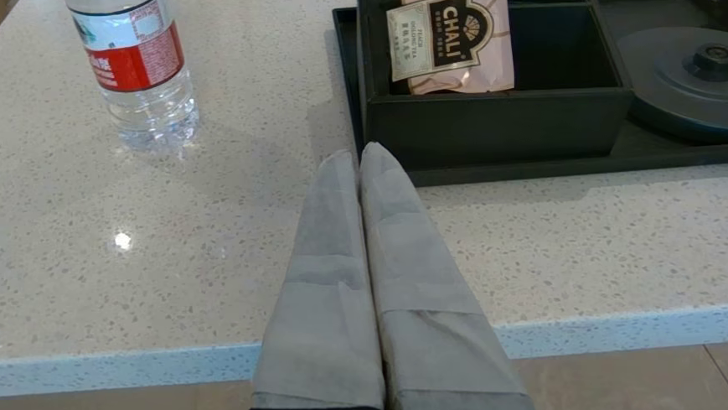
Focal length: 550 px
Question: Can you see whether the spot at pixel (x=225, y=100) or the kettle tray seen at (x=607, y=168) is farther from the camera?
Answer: The spot at pixel (x=225, y=100)

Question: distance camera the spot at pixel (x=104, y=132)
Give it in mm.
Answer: ~417 mm

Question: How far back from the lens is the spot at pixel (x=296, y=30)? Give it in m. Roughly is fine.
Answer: ~0.53 m

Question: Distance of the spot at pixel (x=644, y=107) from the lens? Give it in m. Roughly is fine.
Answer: ~0.42 m

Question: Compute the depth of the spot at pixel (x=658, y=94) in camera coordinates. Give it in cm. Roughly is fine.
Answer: ~42 cm

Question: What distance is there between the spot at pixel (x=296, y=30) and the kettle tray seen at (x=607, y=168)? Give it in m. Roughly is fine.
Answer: ~0.31 m

